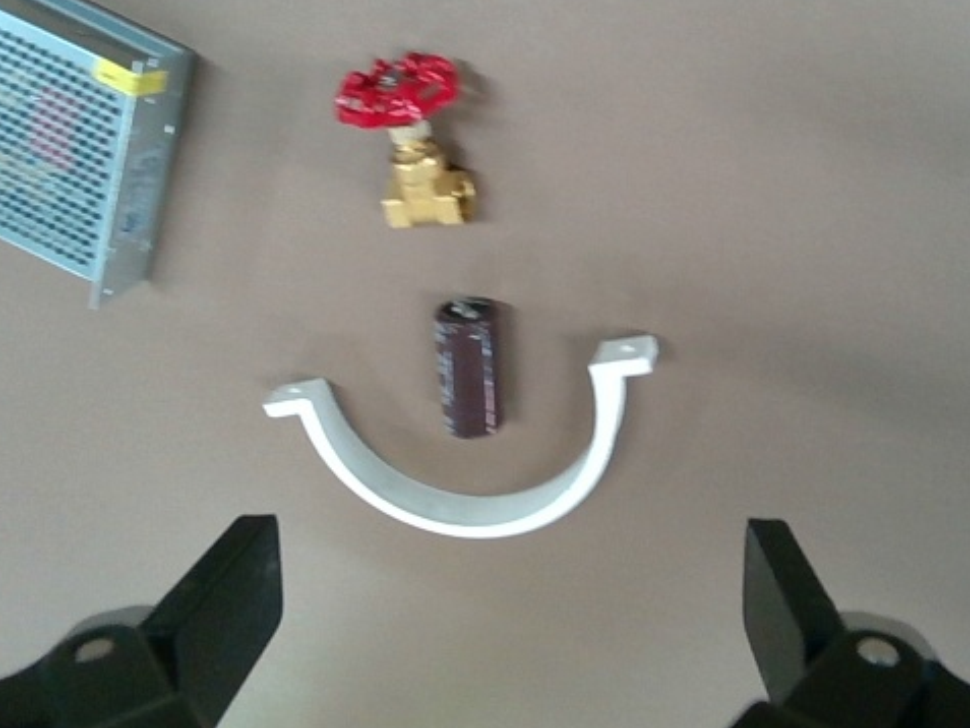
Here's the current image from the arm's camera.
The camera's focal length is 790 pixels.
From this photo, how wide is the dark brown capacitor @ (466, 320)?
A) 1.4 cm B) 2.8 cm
B)

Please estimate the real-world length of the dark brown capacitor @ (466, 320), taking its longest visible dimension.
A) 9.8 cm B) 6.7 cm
B)

